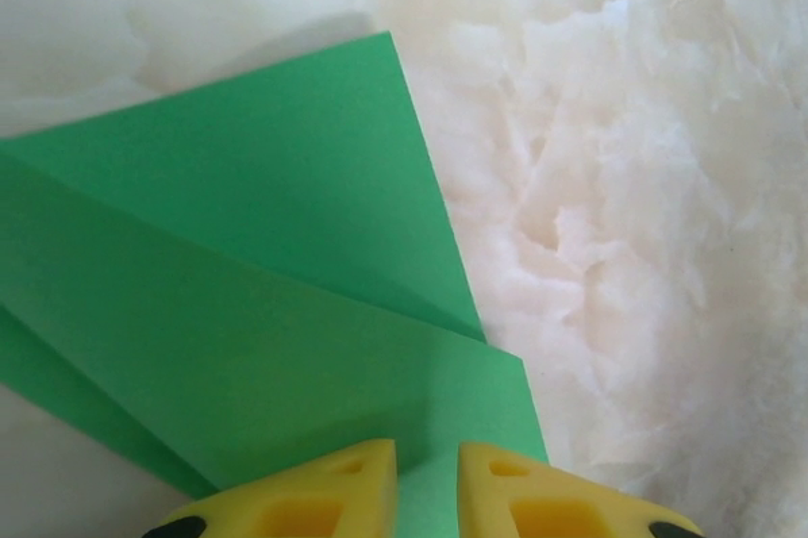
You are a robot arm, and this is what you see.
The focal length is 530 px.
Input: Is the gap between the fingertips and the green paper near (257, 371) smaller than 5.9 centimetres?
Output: yes
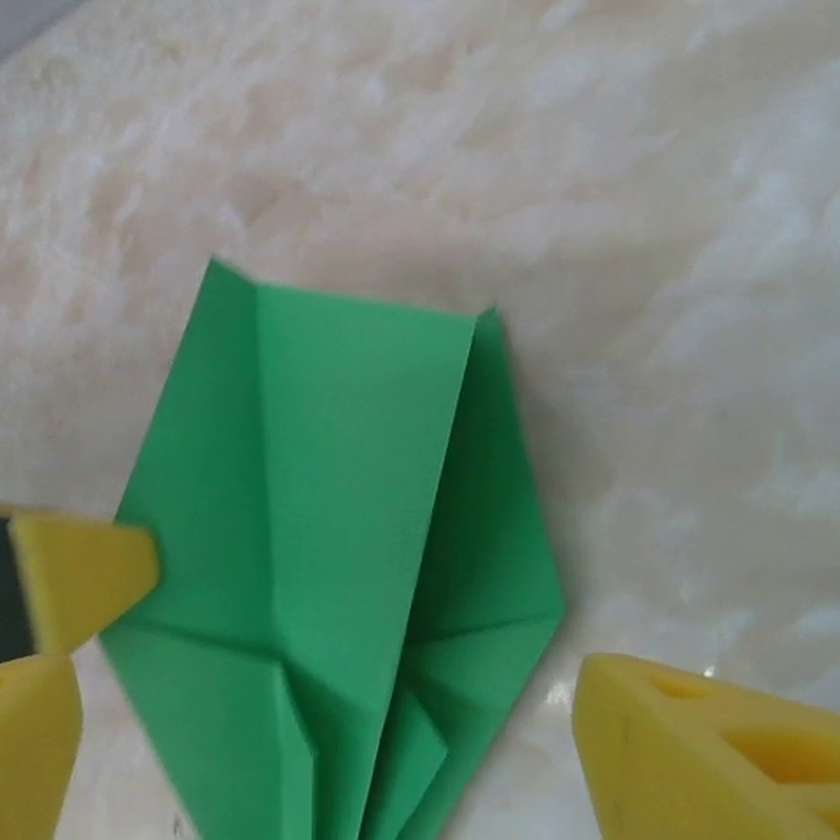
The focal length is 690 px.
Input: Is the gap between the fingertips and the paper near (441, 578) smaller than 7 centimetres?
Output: no
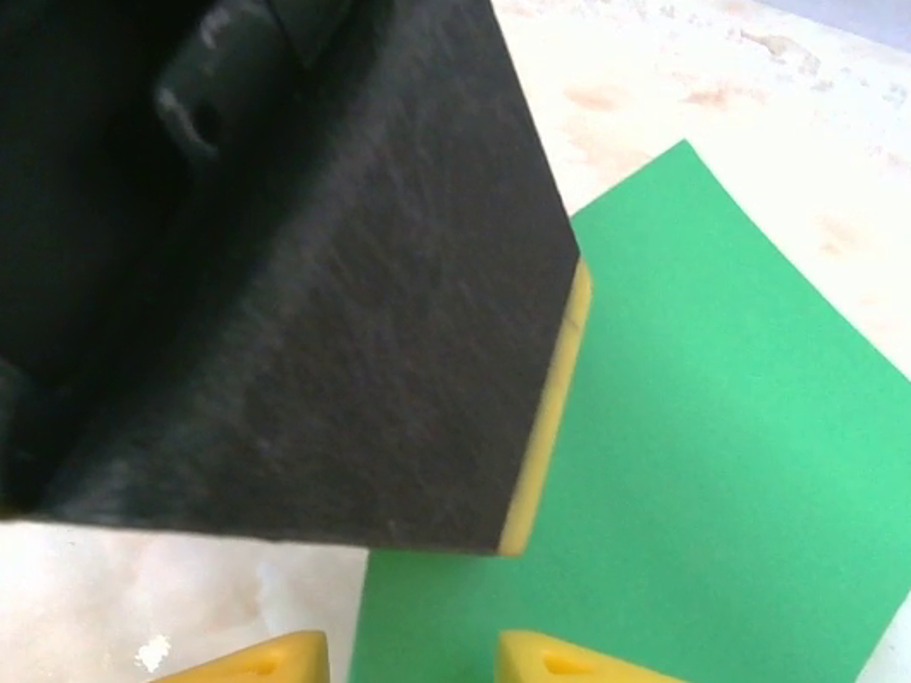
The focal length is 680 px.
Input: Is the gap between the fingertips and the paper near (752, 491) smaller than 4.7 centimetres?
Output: no
